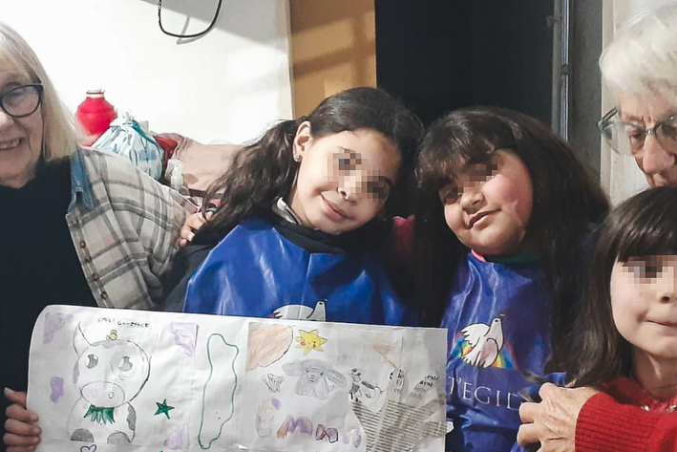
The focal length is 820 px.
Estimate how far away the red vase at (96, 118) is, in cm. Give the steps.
Edges: (117, 113), (86, 144)
True span: about 11.6 cm
Span in pixels = sqrt((117 - 86)^2 + (144 - 113)^2) = 44 px
Distance from the camera = focal length * true span / span in pixels = 820 * 11.6 / 44 = 216.2 cm
